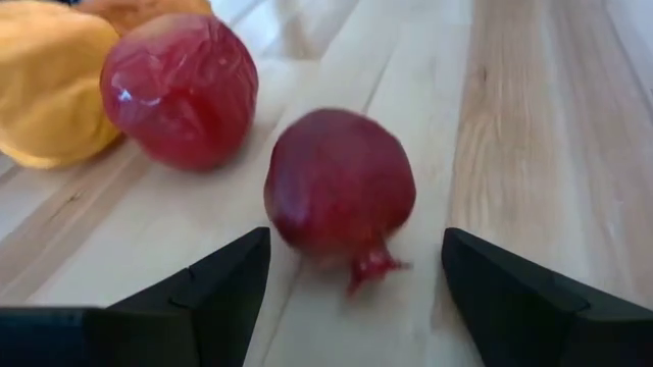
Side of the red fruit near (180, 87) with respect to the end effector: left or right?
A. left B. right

A.

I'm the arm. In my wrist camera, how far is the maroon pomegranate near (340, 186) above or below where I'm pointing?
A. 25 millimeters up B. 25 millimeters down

A.

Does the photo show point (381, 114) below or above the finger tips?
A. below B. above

B.

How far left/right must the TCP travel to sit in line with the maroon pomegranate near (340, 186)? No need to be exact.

7 millimeters left

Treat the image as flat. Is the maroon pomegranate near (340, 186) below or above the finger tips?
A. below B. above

B.

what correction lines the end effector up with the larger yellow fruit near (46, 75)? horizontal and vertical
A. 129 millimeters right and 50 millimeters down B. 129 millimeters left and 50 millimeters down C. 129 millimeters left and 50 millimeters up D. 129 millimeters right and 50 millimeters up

C.

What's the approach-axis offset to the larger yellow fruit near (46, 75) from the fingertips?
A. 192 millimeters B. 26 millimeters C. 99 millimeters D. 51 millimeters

D.

